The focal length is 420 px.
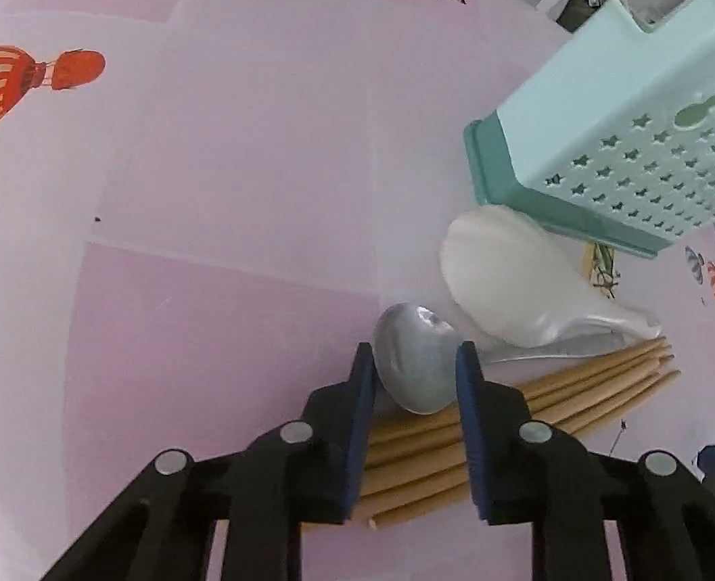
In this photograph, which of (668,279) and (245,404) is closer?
(245,404)

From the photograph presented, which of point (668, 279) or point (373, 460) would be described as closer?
point (373, 460)

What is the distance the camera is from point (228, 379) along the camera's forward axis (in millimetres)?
112

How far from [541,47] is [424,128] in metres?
0.214

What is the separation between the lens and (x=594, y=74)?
0.406 feet

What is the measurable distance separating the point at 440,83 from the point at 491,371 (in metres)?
0.152

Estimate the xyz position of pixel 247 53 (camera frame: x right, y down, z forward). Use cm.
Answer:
(-5.0, -9.8, 15.0)

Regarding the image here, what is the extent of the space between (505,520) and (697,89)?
0.498 feet

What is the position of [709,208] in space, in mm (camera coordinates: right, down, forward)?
(219, -47, 188)

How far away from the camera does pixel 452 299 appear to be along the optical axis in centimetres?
15.7

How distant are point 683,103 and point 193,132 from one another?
0.590 feet

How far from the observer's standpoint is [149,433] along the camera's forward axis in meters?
0.097

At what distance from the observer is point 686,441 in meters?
0.205

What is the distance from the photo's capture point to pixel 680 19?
8.4cm

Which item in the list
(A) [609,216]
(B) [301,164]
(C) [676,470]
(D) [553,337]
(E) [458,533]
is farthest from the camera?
(A) [609,216]

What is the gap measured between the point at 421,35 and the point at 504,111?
0.273 ft

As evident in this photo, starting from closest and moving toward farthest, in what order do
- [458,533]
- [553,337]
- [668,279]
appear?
1. [458,533]
2. [553,337]
3. [668,279]

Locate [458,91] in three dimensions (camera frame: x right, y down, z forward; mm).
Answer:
(54, -110, 206)

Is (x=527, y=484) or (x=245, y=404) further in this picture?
(x=245, y=404)

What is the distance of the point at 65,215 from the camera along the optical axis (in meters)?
0.102

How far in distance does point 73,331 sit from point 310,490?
0.255 feet

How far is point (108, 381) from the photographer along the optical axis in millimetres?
96

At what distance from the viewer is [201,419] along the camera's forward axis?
10.5 cm
